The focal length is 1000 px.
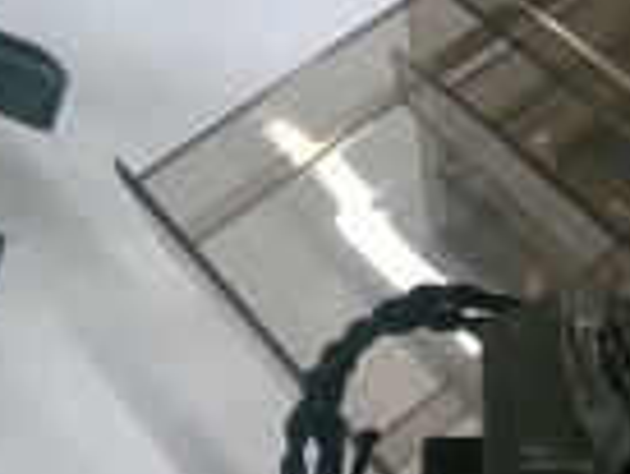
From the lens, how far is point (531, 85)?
209 millimetres

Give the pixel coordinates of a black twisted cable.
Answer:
(333, 430)

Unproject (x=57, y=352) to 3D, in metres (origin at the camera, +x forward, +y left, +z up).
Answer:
(0.308, 0.073, -0.034)

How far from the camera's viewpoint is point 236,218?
0.234 metres

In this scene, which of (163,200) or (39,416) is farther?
(39,416)

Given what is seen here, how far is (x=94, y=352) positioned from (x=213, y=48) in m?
0.123

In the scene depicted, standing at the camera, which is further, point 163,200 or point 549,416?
point 163,200

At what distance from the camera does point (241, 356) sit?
0.295 meters

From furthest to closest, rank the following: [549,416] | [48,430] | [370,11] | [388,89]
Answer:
[370,11], [48,430], [388,89], [549,416]

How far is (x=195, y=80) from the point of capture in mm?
363

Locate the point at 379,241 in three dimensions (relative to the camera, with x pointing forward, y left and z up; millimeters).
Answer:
(310, -20, -2)

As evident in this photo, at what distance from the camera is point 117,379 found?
0.980ft

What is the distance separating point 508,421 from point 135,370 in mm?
229

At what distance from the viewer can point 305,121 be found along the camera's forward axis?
22.8cm

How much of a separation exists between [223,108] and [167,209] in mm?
141

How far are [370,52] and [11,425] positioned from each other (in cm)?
15.1

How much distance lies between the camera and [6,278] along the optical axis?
0.326 metres

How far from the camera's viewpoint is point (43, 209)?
13.40 inches
